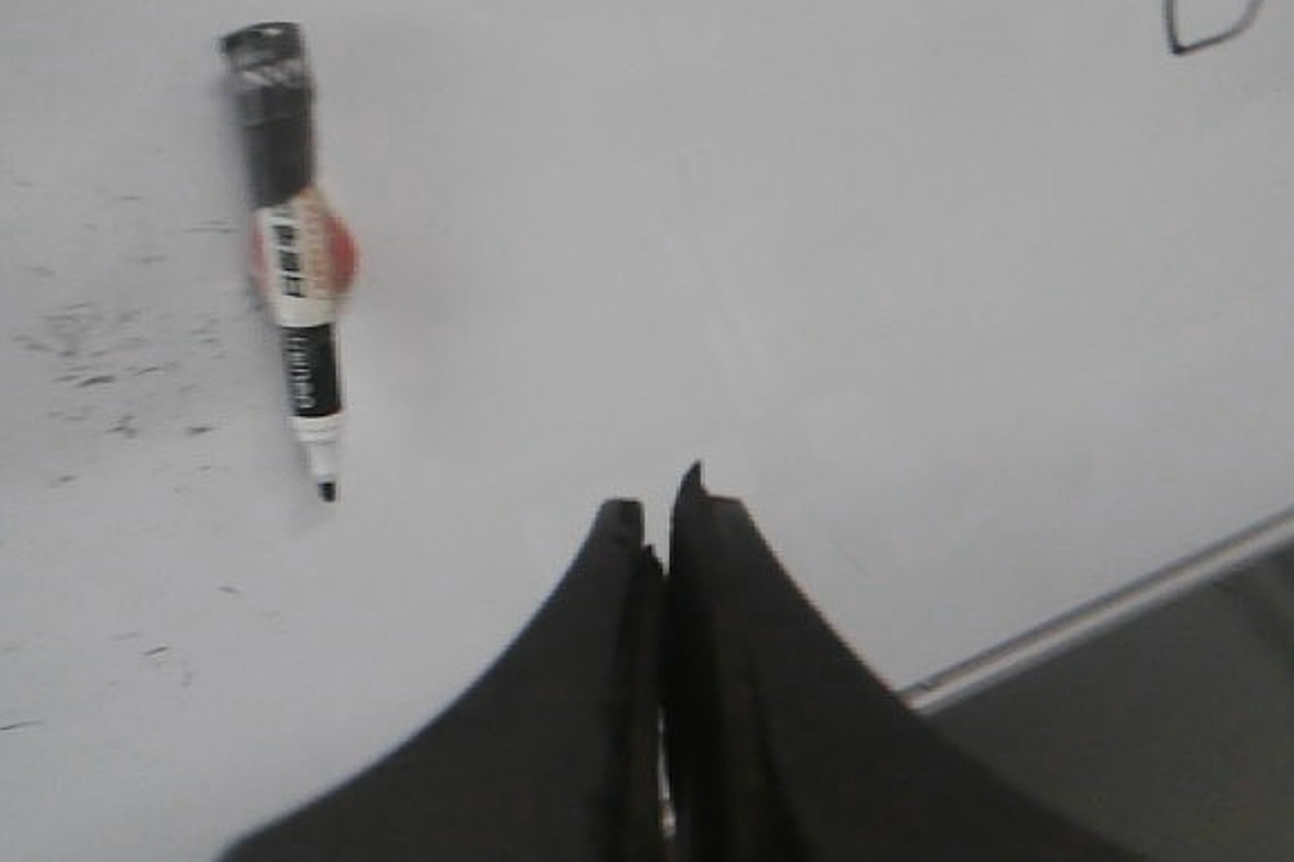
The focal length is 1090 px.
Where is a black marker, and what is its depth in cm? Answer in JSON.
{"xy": [296, 272], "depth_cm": 30.4}
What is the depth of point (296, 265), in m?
0.30
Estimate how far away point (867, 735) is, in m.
0.07
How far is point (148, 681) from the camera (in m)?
0.35
